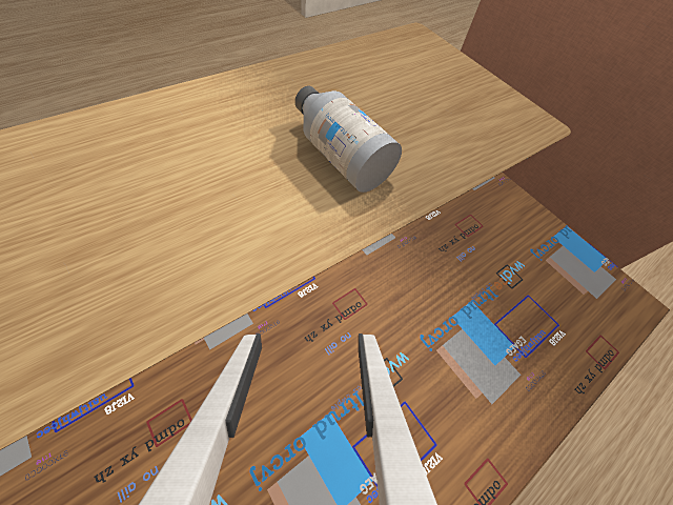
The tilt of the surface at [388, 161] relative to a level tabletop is 90 degrees.
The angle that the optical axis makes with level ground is 59 degrees.
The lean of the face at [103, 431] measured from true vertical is 90 degrees.
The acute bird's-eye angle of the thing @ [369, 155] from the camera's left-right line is 53 degrees.
